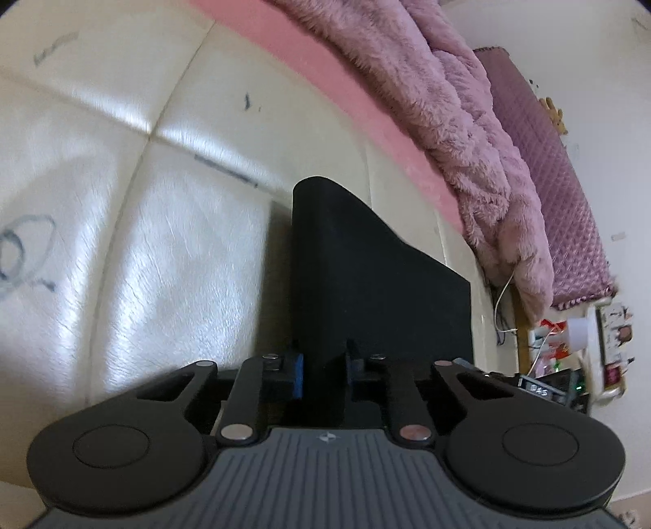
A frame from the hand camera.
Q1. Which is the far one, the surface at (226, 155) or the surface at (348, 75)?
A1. surface at (348, 75)

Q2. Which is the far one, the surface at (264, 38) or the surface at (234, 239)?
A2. surface at (264, 38)

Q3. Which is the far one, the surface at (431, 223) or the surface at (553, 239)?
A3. surface at (553, 239)

